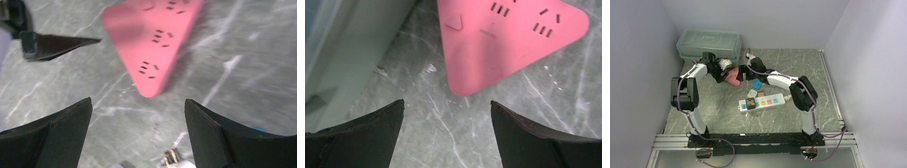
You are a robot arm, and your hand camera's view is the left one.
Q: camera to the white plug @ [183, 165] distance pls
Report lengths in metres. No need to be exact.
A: Approximately 0.21 m.
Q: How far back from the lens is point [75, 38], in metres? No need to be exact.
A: Approximately 0.19 m.
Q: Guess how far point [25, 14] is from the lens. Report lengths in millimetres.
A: Approximately 167 mm.
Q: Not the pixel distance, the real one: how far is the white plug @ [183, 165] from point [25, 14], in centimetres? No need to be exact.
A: Approximately 24 cm.
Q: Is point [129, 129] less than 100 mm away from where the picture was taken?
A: No.
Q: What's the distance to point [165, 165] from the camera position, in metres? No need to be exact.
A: Approximately 0.23 m.
